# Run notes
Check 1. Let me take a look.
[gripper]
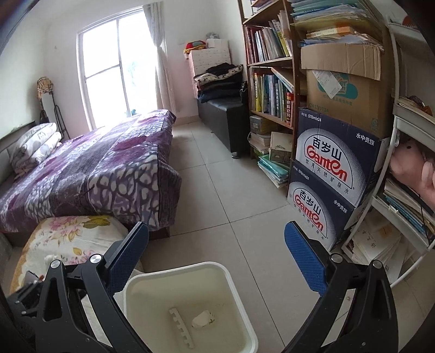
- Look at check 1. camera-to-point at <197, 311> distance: 0.4 m
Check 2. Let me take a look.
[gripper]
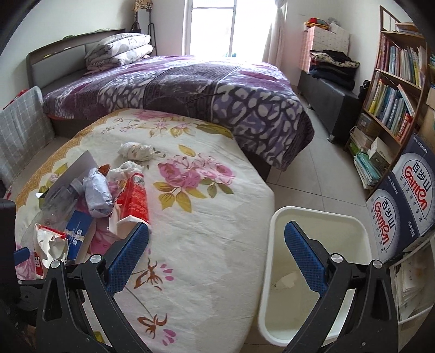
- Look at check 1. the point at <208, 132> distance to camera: 1.9 m
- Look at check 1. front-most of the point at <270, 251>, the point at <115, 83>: The point at <270, 251>
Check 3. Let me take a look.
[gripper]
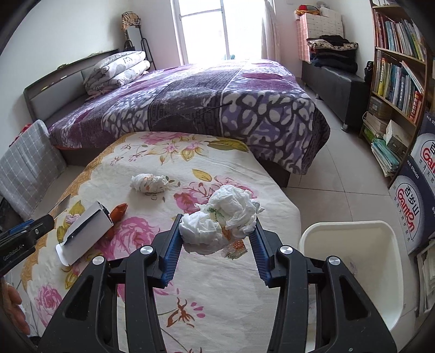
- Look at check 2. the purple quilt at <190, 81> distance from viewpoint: 0.5 m
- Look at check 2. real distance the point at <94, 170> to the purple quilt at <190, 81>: 0.4 m
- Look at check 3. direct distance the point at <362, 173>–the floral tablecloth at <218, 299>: 0.9 m
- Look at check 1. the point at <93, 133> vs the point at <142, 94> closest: The point at <93, 133>
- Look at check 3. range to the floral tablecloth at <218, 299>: 0.2 m
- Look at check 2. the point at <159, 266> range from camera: 0.2 m
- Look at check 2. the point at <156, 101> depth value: 0.5 m
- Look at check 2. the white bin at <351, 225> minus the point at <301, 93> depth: -1.5 m
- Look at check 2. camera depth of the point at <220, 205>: 0.3 m
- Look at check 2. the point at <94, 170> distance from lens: 0.2 m
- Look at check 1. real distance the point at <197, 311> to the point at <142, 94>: 2.6 m
